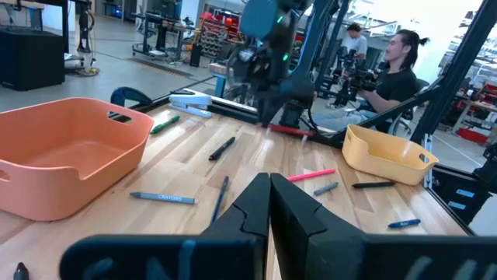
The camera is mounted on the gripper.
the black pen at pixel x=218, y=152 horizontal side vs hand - Left.
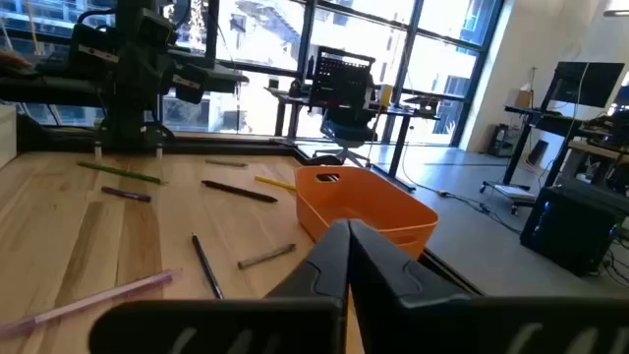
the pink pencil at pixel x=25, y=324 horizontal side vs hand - Left.
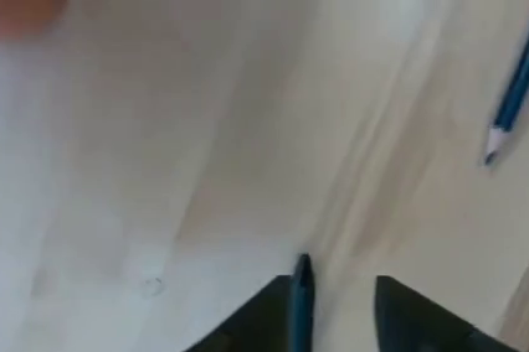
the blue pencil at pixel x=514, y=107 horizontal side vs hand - Right.
